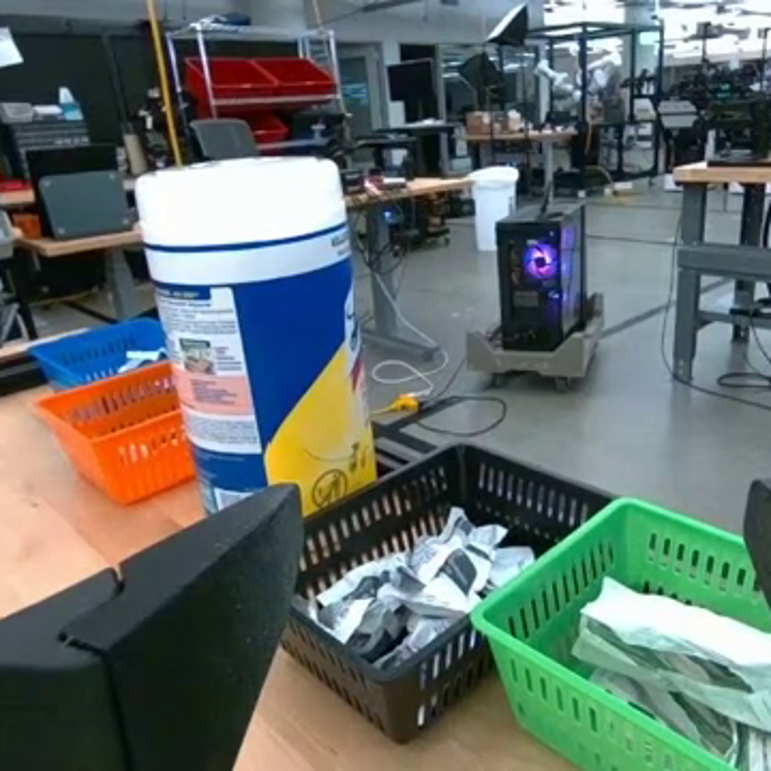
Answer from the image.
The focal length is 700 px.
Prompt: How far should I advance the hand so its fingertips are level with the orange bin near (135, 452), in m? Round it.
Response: 0.30

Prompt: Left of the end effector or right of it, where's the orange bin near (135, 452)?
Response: left

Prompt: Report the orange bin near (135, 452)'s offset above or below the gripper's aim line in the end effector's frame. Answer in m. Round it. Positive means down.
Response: 0.14

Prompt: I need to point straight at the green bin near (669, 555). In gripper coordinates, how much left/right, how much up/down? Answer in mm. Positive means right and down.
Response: [86, 127]

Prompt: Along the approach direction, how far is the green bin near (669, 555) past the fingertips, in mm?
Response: 173

